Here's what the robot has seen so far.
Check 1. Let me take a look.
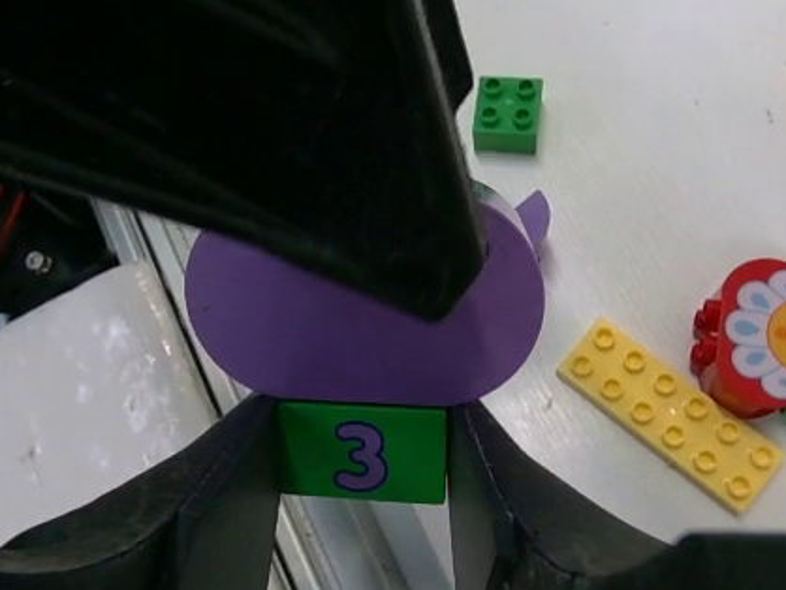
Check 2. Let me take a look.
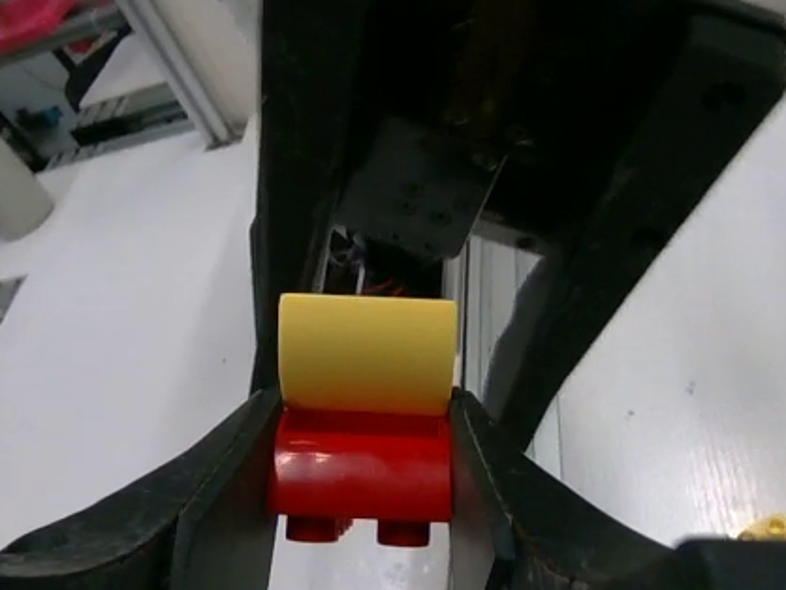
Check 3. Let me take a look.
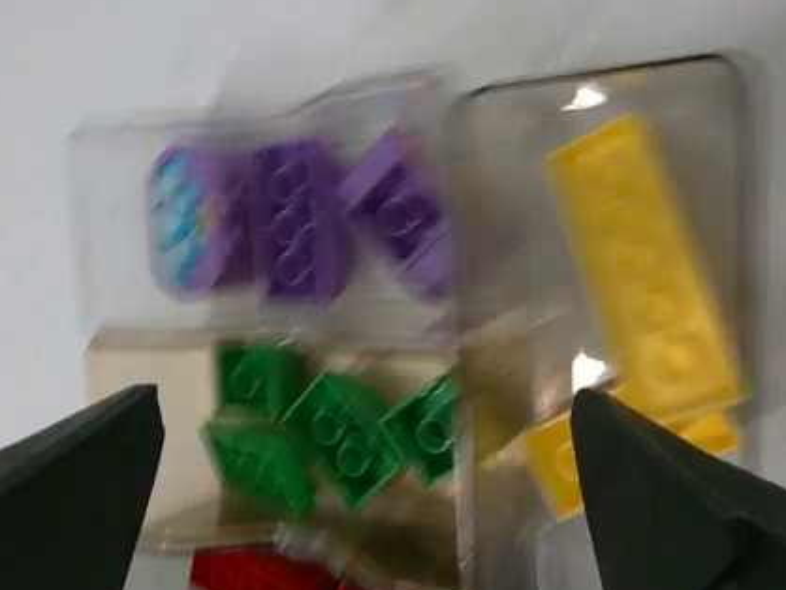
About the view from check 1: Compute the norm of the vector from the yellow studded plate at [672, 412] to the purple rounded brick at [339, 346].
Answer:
0.230 meters
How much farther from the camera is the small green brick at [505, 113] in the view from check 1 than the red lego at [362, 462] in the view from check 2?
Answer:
0.230 meters
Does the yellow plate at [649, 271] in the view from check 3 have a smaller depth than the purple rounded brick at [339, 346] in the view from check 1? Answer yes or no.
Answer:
no
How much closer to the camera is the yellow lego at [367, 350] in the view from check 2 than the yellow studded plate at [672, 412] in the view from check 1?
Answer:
0.185 meters
